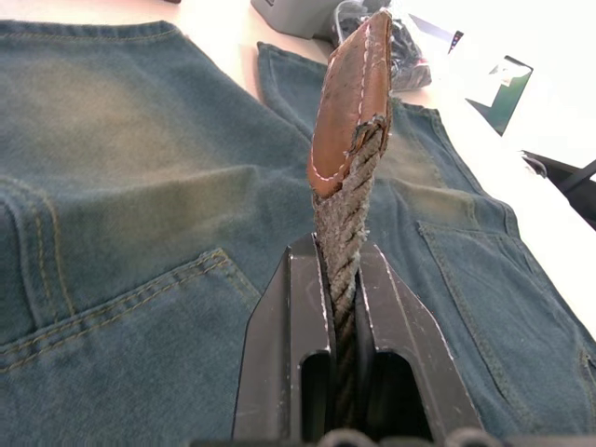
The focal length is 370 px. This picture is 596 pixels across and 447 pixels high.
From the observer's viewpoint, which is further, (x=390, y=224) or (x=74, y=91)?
(x=390, y=224)

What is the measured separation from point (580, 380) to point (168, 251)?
32.7cm

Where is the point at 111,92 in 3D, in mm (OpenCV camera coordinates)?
(-137, -94, 268)

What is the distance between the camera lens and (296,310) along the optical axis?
63 mm

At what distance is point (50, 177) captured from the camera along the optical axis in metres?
0.20

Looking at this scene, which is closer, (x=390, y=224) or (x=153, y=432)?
(x=153, y=432)

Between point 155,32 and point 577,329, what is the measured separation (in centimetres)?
47.2

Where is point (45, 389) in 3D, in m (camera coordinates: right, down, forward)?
(-0.095, 0.063, 0.137)

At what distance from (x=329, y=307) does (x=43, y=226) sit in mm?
166

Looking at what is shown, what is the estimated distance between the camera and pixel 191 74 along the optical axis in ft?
1.02

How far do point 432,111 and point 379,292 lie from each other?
19.74 inches

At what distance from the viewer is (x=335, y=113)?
8.0cm

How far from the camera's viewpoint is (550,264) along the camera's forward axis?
1.432 ft

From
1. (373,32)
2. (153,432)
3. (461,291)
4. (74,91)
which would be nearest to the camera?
(373,32)

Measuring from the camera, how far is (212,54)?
36.7cm

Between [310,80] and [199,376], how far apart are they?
324mm

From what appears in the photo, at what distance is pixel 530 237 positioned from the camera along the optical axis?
458mm

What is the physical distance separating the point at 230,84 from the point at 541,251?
406mm

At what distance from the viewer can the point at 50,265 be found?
165mm

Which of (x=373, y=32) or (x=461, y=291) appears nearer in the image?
(x=373, y=32)

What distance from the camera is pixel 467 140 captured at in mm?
569

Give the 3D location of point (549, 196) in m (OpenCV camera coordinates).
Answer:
(0.408, -0.042, 0.596)

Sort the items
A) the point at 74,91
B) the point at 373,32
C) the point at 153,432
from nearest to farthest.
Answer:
the point at 373,32, the point at 153,432, the point at 74,91
